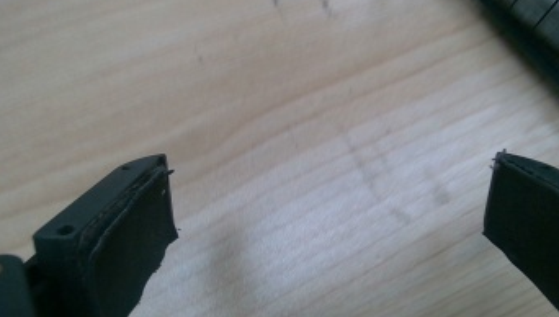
<question>Where along the depth axis is pixel (257, 205), counting from the camera?</question>
<answer>Roughly 133 mm</answer>
<question>Work out how far pixel (286, 141) is from the camera's viewpoint.</question>
<answer>Roughly 141 mm</answer>
<question>Find the distance between pixel (554, 30) and the camera.</question>
<answer>Roughly 129 mm</answer>
